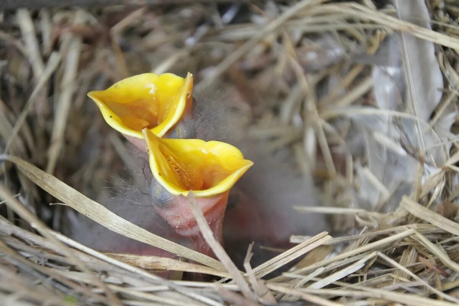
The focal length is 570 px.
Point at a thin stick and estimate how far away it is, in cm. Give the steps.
Location: (218, 248)
Edge pixels: (187, 195), (252, 300)
Size in pixels = √((252 − 187)² + (300 − 195)²) = 123 px
True size ≈ 1.6 cm
Distance from the camera = focal length × true size / size in pixels = 570 × 1.6 / 123 = 7.4 cm
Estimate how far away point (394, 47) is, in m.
0.110
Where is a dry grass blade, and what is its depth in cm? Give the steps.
Location: (65, 92)
Edge pixels: (50, 172), (79, 10)
Size in pixels = √((79 − 50)² + (172 − 10)²) = 165 px
True size ≈ 3.2 cm
Distance from the camera = focal length × true size / size in pixels = 570 × 3.2 / 165 = 11.1 cm
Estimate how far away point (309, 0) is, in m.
0.117
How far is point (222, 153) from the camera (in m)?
0.080
